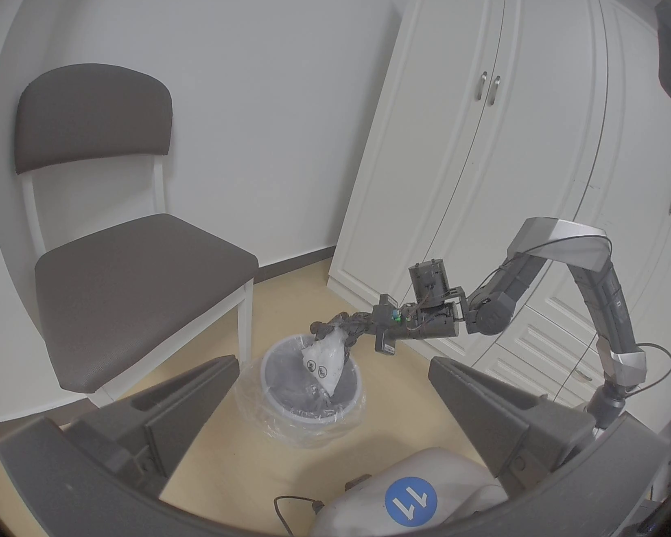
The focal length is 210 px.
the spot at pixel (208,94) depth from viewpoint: 42.8 centimeters
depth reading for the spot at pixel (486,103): 46.9 centimeters
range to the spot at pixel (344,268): 104.0 centimeters
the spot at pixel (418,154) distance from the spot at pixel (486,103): 30.3 centimeters
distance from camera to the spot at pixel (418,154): 67.2 centimeters
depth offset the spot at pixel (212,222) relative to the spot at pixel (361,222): -22.3 centimeters
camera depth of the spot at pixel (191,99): 40.2 centimeters
